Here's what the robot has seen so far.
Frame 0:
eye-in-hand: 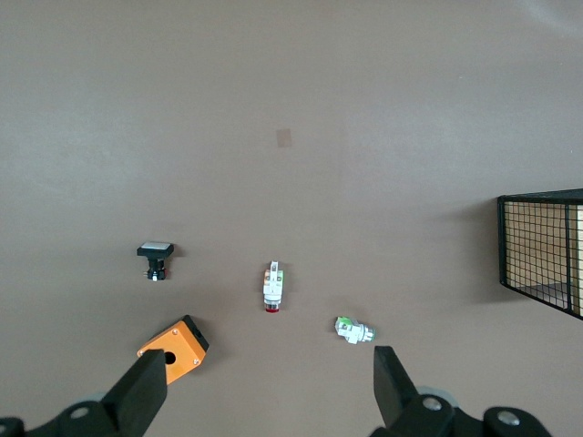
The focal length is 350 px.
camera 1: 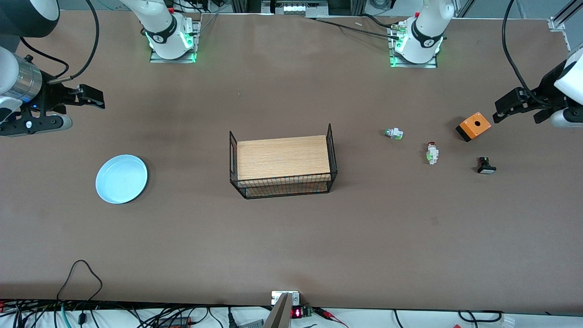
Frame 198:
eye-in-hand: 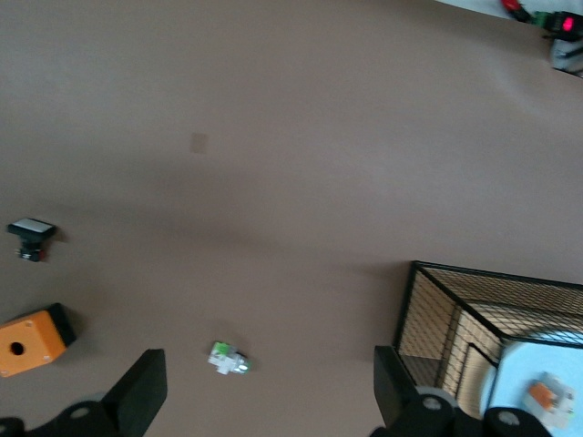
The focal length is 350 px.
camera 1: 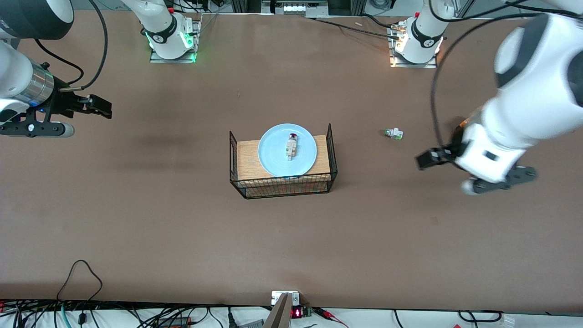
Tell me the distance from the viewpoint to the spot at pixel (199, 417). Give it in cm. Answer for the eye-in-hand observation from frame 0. roughly 63.3 centimeters
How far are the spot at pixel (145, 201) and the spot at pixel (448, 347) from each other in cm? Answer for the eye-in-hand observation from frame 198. roughly 47.4 centimeters
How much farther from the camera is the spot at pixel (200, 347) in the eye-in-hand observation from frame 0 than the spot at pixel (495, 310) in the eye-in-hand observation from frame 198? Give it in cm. 15.4 centimeters
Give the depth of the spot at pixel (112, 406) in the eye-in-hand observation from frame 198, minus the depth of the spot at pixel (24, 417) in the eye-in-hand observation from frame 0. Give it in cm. -51.2 centimeters
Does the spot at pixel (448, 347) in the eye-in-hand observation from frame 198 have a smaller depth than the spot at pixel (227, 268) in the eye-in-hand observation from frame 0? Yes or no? yes
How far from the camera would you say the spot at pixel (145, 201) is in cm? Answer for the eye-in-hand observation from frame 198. roughly 54.3 centimeters
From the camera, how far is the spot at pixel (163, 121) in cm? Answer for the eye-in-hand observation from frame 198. roughly 52.1 centimeters
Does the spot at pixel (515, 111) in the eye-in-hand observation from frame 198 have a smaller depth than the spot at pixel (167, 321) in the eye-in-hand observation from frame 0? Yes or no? yes
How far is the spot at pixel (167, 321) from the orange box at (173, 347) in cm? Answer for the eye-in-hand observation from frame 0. roughly 7.5 centimeters
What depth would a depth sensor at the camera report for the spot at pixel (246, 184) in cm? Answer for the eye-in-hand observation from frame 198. roughly 54.2 centimeters
